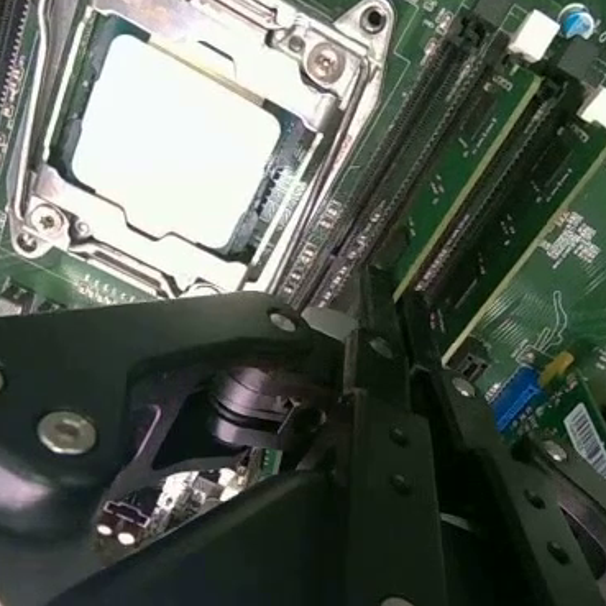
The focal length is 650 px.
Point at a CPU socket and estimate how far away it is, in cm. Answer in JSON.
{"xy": [199, 109], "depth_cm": 15.2}
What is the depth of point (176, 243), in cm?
17.0
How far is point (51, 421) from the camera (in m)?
0.074
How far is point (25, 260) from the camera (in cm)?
18.3
